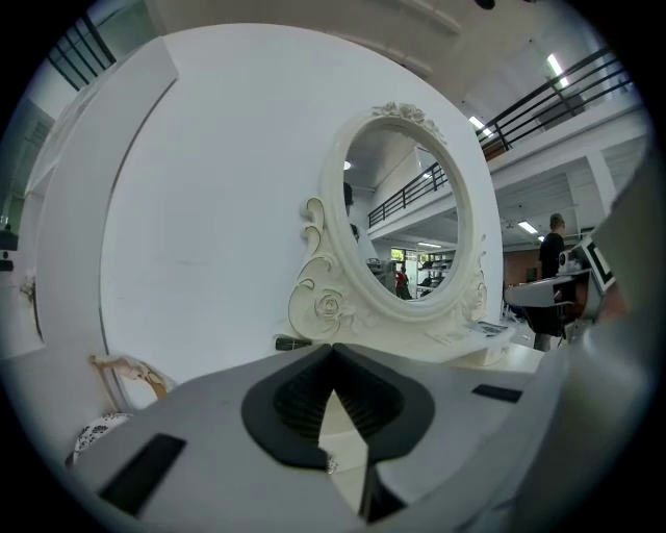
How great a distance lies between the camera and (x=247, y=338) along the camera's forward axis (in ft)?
1.019

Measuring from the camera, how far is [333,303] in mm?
307

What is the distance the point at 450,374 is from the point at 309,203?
13.08 inches

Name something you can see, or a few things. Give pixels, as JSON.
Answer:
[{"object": "mirror", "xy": [402, 224]}]

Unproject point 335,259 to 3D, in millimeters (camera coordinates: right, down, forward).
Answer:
(8, -8, 323)

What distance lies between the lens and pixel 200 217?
0.302 metres

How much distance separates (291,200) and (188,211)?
265mm

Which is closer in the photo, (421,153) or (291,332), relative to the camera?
(291,332)

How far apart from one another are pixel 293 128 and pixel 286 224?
0.280m

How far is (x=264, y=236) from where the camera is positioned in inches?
12.86

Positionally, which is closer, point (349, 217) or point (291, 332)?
point (291, 332)

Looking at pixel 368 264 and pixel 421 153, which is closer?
pixel 368 264

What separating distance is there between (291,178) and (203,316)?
0.389 m

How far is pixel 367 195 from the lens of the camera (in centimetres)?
38.4

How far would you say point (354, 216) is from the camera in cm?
36.2

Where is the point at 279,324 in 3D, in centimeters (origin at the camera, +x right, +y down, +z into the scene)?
(-11.1, 12.9, 31.1)

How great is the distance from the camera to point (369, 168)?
1.268ft

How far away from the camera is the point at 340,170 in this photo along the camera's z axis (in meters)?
0.325
